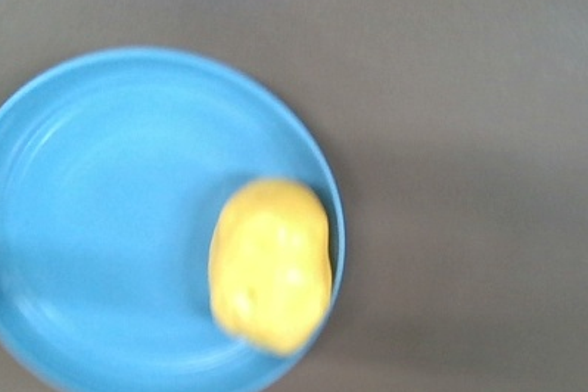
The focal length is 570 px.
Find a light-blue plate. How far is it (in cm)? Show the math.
Position in the image: (103, 173)
Edge pixels: (62, 389), (238, 72)
Apparent size = sqrt((238 - 62)**2 + (389 - 72)**2) = 363 px
Actual size ~ 20.1 cm
Depth = focal length * actual size / apparent size = 570 * 20.1 / 363 = 31.6 cm
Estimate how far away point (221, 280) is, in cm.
28.4
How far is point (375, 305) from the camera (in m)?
0.343
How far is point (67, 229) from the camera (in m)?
0.311
